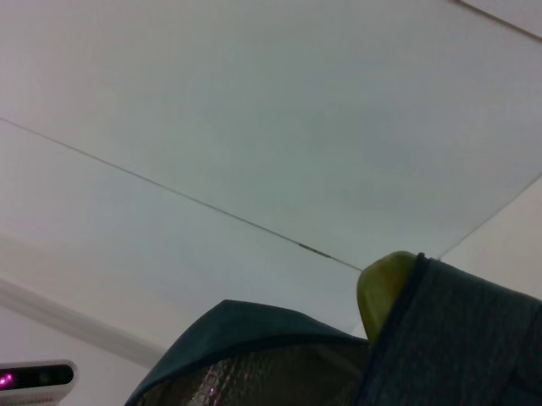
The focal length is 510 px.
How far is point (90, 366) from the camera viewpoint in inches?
46.29

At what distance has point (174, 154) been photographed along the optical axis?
0.561m

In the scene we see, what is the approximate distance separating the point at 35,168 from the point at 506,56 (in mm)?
581

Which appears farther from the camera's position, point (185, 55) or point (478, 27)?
point (185, 55)

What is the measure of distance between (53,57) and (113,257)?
0.391 metres

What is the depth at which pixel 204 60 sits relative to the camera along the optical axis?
44.9cm

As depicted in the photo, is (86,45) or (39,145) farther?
(39,145)

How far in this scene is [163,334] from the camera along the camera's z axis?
103.1 cm

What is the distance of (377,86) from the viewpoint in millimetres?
414

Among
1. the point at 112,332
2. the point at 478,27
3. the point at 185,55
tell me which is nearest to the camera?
the point at 478,27

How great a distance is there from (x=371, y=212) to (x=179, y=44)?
0.248m

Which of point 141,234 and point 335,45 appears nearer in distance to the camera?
point 335,45

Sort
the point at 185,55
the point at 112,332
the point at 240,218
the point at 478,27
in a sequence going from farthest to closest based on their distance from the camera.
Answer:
the point at 112,332 > the point at 240,218 > the point at 185,55 > the point at 478,27

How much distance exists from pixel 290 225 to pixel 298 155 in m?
0.115

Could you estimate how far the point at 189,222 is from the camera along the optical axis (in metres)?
0.657

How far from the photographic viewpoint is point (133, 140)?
0.567 m

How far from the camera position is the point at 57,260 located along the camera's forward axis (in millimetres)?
918

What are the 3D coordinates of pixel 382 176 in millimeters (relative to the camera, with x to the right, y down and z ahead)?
(100, -27, 486)

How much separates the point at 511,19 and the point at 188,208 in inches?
16.30

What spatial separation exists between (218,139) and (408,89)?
0.201 meters

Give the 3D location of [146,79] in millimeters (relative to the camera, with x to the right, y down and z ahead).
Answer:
(-123, -119, 490)

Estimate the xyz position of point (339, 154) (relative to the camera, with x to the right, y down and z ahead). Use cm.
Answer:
(5.9, -4.7, 48.2)

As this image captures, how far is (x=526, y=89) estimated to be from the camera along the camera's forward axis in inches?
14.77
